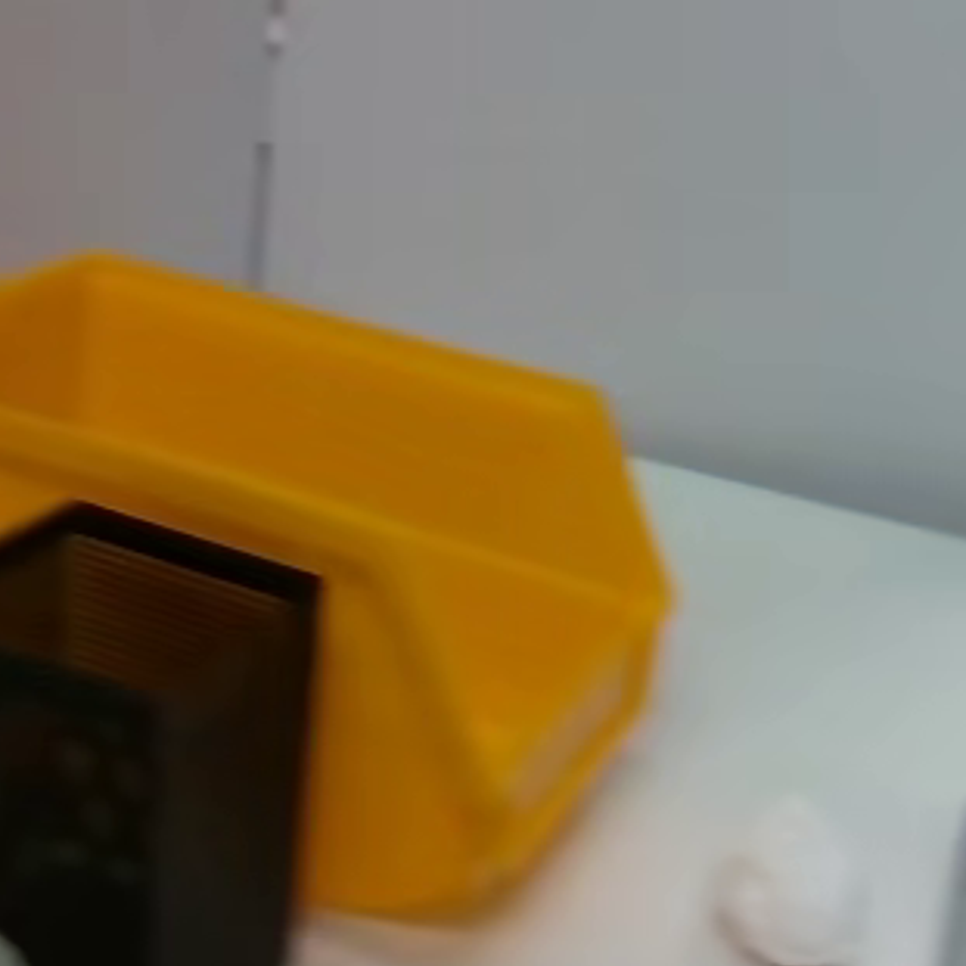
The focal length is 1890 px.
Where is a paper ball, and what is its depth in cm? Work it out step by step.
Pixel: (793, 886)
Edges: (715, 886), (861, 886)
Apparent size = 861 − 715 = 146 px
True size ≈ 4.0 cm
Distance = focal length × true size ÷ apparent size = 1890 × 4.0 ÷ 146 = 51.8 cm
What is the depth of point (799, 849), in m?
0.517
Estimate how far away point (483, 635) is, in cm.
59.2
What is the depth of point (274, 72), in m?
0.864
